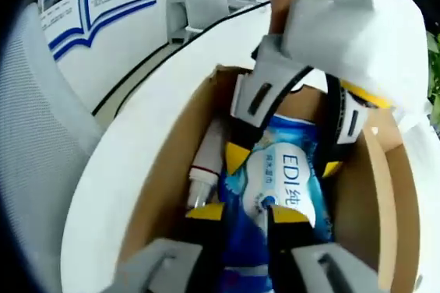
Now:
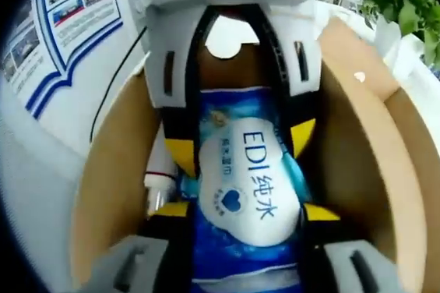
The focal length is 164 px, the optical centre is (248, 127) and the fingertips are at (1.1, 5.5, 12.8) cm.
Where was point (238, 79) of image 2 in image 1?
[293, 111]
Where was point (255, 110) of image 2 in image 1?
[297, 139]
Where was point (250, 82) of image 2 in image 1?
[301, 116]
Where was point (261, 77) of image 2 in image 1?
[313, 117]
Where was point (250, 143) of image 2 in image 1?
[287, 163]
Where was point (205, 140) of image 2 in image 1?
[254, 152]
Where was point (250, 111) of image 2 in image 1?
[292, 139]
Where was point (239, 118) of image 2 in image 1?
[282, 141]
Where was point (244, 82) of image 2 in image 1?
[296, 114]
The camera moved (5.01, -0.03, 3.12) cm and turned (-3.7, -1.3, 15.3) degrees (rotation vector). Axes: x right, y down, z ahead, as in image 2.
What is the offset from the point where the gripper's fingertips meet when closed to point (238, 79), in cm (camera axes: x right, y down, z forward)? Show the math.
Same point in image 1: (293, 111)
Lens distortion: small
Without the rotation = (293, 111) rotated by (3.7, 1.3, -15.3) degrees = (290, 88)
Disparity in x = 290 - 238 = 52 px
Pixels from centre = 290 - 248 = 42 px
Depth = (focal length * move right - pixels from centre * move ahead) / disparity = (164 * 5.01 - 42 * 3.12) / 52 = (821.64 - 131.04) / 52 = 690.6 / 52 = 13.3 cm
Right of the camera = (x - centre x) * depth / focal length = (238 - 248) * 13.3 / 164 = -0.8 cm
Down from the camera = (y - centre y) * depth / focal length = (79 - 127) * 13.3 / 164 = -3.9 cm
Offset = (right, down, depth) - fingertips = (-0.8, -3.9, 13.3) - (1.1, 5.5, 12.8) = (-1.9, -9.4, 0.5) cm
Is that point where the fingertips would close? no
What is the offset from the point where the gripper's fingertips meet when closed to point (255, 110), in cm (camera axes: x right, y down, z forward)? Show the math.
Same point in image 1: (297, 139)
Lens distortion: small
Without the rotation = (297, 139) rotated by (3.7, 1.3, -15.3) degrees = (301, 115)
Disparity in x = 301 - 255 = 46 px
Pixels from centre = 301 - 248 = 53 px
Depth = (focal length * move right - pixels from centre * move ahead) / disparity = (164 * 5.01 - 53 * 3.12) / 46 = (821.64 - 165.36) / 46 = 656.28 / 46 = 14.3 cm
Right of the camera = (x - centre x) * depth / focal length = (255 - 248) * 14.3 / 164 = 0.6 cm
Down from the camera = (y - centre y) * depth / focal length = (110 - 127) * 14.3 / 164 = -1.5 cm
Offset = (right, down, depth) - fingertips = (0.6, -1.5, 14.3) - (1.1, 5.5, 12.8) = (-0.5, -7.0, 1.5) cm
Is that point where the fingertips would close? no
